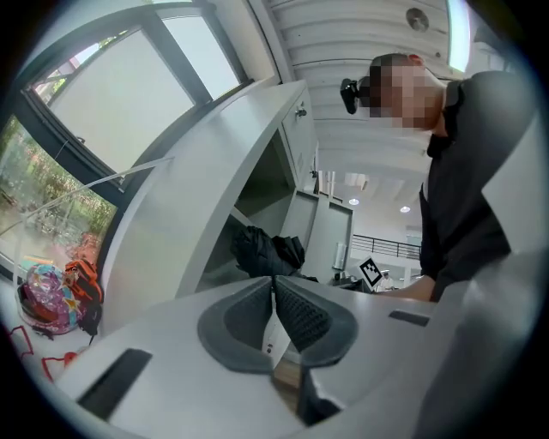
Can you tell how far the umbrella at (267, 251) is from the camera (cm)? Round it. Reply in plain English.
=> The distance from the camera to the umbrella at (267, 251) is 24 cm.
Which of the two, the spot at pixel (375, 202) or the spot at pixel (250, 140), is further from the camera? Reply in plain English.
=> For the spot at pixel (375, 202) versus the spot at pixel (250, 140), the deeper object is the spot at pixel (375, 202).
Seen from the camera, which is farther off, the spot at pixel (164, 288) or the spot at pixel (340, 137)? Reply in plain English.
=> Between the spot at pixel (340, 137) and the spot at pixel (164, 288), the one that lies farther from the camera is the spot at pixel (340, 137).
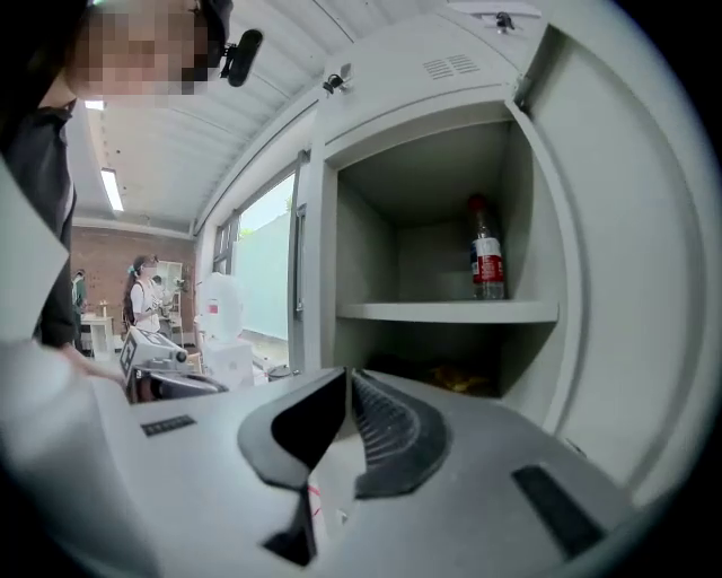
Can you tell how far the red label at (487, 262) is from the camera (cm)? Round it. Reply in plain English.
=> The distance from the camera to the red label at (487, 262) is 29 cm.
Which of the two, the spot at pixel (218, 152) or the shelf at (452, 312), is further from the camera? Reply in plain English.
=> For the spot at pixel (218, 152) versus the shelf at (452, 312), the deeper object is the spot at pixel (218, 152).
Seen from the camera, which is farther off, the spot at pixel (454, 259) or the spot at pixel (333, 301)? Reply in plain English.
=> Between the spot at pixel (333, 301) and the spot at pixel (454, 259), the one that lies farther from the camera is the spot at pixel (454, 259).
